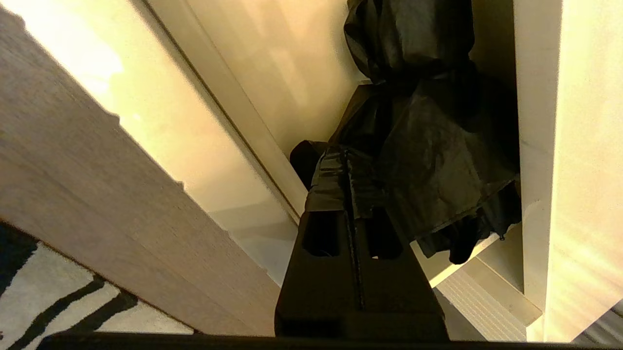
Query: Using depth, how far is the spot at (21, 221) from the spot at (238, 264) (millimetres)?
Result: 345
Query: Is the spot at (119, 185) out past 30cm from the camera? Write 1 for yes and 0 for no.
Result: 1
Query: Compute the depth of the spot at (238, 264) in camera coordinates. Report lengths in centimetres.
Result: 63.4
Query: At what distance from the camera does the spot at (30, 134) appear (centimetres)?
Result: 39.4
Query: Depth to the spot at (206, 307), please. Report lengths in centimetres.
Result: 65.1
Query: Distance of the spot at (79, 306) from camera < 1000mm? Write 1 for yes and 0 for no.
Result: 1
